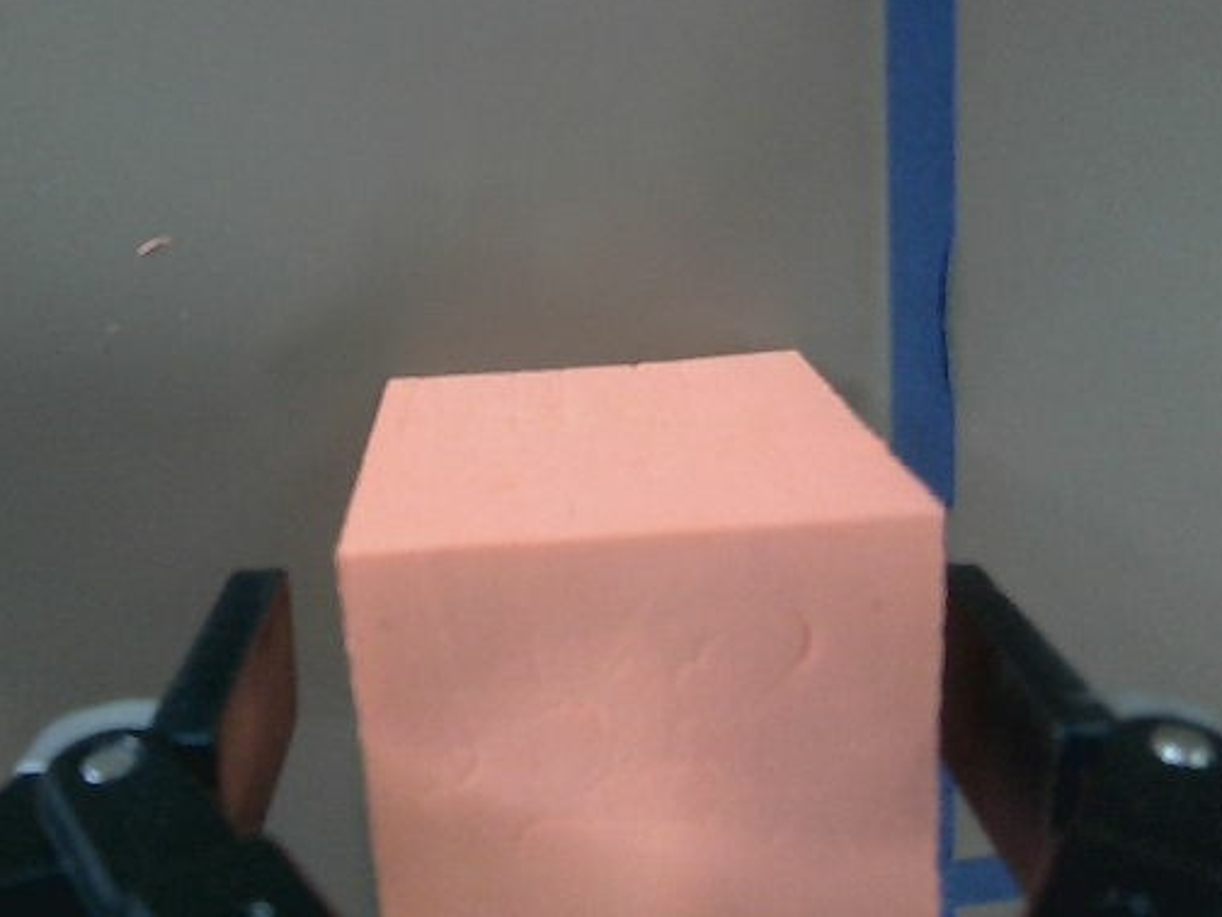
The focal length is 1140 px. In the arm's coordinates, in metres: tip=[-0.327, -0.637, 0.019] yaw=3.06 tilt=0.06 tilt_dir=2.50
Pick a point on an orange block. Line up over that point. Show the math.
Orange block: at (643, 590)
Spot straight below the gripper: (603, 606)
Offset right in the image: about 0.000 m
Offset up in the image: about 0.022 m
Image right, in the arm's axes = (cos(yaw), sin(yaw)) = (cos(3.06), sin(3.06)) = (-0.997, 0.082)
Image up, in the arm's axes = (-sin(yaw), cos(yaw)) = (-0.082, -0.997)
Move = offset right * image right + offset up * image up = 0.000 * (-0.997, 0.082) + 0.022 * (-0.082, -0.997) = (-0.002, -0.022) m
Target = tip + move = (-0.327, -0.637) + (-0.002, -0.022) = (-0.329, -0.659) m
Distance to move = sqrt((-0.002)^2 + (-0.022)^2) = 0.022 m
Lined up already (within 0.02 m)? 0.022 >= 0.02, so no
